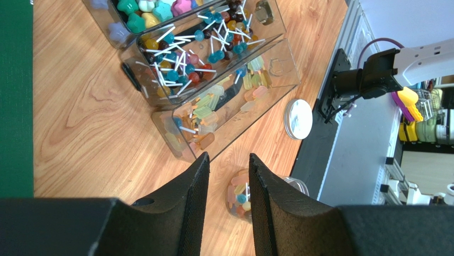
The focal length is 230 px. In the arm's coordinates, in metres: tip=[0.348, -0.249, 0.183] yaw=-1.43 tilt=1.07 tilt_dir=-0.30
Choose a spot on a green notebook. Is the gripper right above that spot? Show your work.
Green notebook: at (16, 30)
Spot straight below the gripper: (143, 149)
Offset right in the image ≈ -0.121 m
Offset up in the image ≈ 0.109 m
Image right, in the arm's axes = (cos(yaw), sin(yaw)) = (cos(-1.43), sin(-1.43)) = (0.140, -0.990)
Image up, in the arm's axes = (-sin(yaw), cos(yaw)) = (0.990, 0.140)
Move = offset right · image right + offset up · image up = -0.121 · (0.140, -0.990) + 0.109 · (0.990, 0.140) = (0.091, 0.135) m
Target = tip + move = (0.348, -0.249) + (0.091, 0.135) = (0.439, -0.114) m
Length of the move = √(0.091² + 0.135²) = 0.163 m
Lined up (within 0.02 m)? 0.163 ≥ 0.02, so no
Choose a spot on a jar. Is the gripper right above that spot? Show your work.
Jar: at (238, 191)
Spot straight below the gripper: (143, 149)
Offset right in the image ≈ 0.140 m
Offset up in the image ≈ -0.067 m
Image right, in the arm's axes = (cos(yaw), sin(yaw)) = (cos(-1.43), sin(-1.43)) = (0.140, -0.990)
Image up, in the arm's axes = (-sin(yaw), cos(yaw)) = (0.990, 0.140)
Move = offset right · image right + offset up · image up = 0.140 · (0.140, -0.990) + (-0.067) · (0.990, 0.140) = (-0.047, -0.148) m
Target = tip + move = (0.348, -0.249) + (-0.047, -0.148) = (0.301, -0.397) m
Length of the move = √((-0.047)² + (-0.148)²) = 0.155 m
Lined up (within 0.02 m)? 0.155 ≥ 0.02, so no
